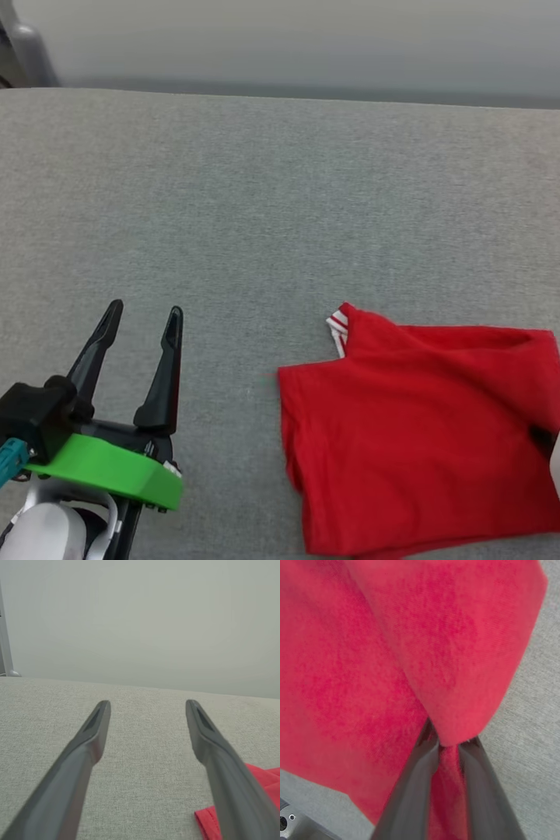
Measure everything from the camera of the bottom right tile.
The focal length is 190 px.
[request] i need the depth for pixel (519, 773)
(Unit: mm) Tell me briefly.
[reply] It's roughly 126 millimetres from the lens.
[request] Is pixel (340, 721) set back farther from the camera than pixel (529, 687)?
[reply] yep
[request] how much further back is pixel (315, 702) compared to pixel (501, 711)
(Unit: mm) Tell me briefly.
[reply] Pixel (315, 702) sits 23 millimetres further back.
